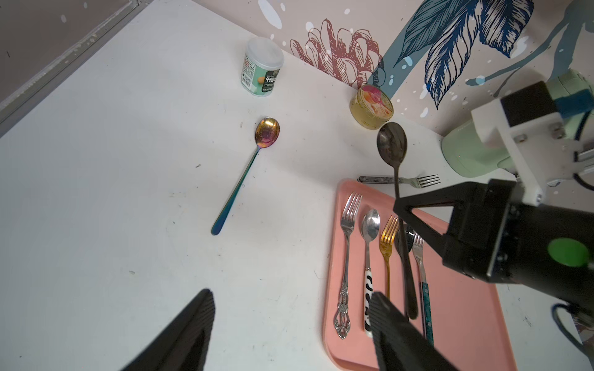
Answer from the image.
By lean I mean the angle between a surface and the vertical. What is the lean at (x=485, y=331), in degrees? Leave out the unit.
89
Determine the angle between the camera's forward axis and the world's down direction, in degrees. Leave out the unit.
34
